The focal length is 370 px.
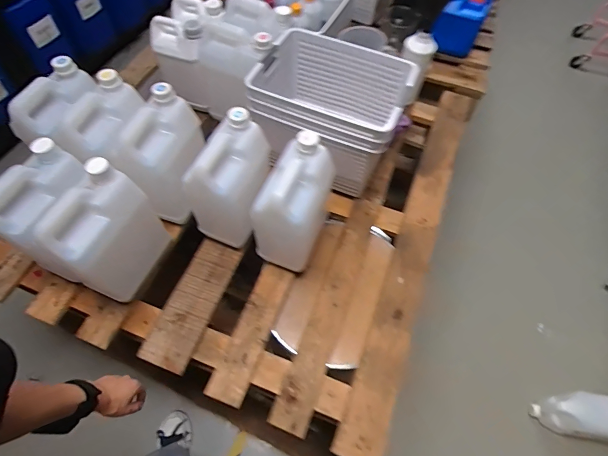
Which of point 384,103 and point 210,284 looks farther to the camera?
point 384,103

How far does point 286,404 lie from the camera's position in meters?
0.750

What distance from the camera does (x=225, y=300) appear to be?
1.371m

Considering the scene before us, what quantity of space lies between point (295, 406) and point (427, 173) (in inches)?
27.93

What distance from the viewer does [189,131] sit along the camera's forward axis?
0.823 metres

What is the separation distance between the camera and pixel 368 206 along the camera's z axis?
3.332ft

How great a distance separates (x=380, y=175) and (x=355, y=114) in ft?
0.628

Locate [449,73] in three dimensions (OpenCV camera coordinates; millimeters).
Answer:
(504, -535, 1281)

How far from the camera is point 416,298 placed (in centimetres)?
87.0

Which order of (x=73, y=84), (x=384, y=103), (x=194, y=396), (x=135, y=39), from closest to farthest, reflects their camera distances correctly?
(x=73, y=84)
(x=384, y=103)
(x=194, y=396)
(x=135, y=39)

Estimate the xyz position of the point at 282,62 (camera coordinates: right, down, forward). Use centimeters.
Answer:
(-5.5, -43.3, 96.6)

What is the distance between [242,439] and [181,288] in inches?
28.80

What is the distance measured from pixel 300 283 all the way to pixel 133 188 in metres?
0.427

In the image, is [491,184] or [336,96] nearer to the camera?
[336,96]

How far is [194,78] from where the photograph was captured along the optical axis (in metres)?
1.061

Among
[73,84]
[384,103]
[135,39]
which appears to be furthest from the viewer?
[135,39]

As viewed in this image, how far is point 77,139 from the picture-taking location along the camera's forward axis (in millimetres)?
801

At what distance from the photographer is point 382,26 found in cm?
143.8

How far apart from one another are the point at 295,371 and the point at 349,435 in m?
0.162

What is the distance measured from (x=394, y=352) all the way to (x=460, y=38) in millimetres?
1087

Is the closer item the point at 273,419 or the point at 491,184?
the point at 273,419

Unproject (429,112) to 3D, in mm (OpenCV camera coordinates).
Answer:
(421, -388, 1245)

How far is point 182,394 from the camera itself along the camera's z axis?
1303 mm
